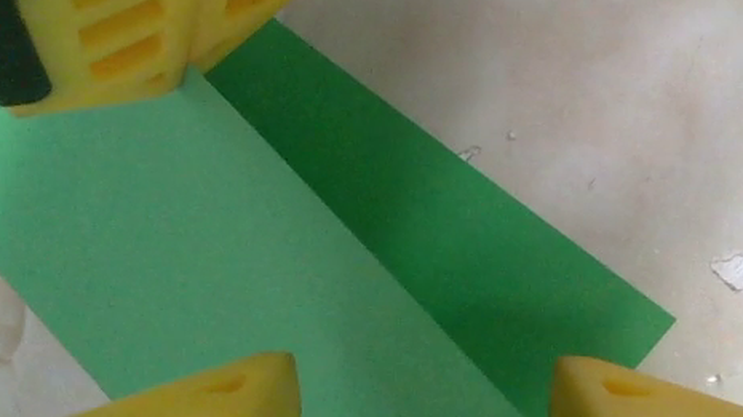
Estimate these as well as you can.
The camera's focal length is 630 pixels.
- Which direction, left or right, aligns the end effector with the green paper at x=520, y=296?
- Right
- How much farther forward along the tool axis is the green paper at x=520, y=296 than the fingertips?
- 25 millimeters
